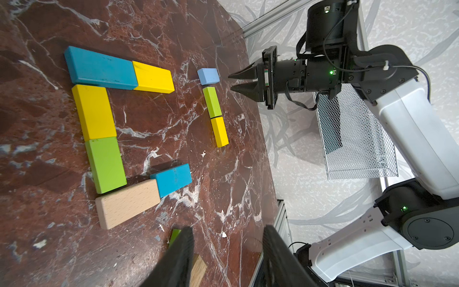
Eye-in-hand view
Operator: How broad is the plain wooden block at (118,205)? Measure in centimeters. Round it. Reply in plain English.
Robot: Measured across, the plain wooden block at (118,205) comes to 3 centimeters.
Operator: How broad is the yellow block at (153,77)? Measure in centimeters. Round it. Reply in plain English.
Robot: Measured across, the yellow block at (153,77) comes to 3 centimeters.
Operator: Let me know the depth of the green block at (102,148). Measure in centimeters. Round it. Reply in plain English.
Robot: The camera sees the green block at (102,148) at a depth of 16 centimeters.
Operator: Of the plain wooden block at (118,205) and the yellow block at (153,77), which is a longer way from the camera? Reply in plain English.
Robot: Between the plain wooden block at (118,205) and the yellow block at (153,77), the more distant from the lens is the yellow block.
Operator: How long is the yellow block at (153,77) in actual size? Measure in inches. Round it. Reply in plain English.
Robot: Measured end to end, the yellow block at (153,77) is approximately 2 inches.
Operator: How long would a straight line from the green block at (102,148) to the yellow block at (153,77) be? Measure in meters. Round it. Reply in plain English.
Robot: Taking depth into account, the green block at (102,148) and the yellow block at (153,77) are 0.11 meters apart.
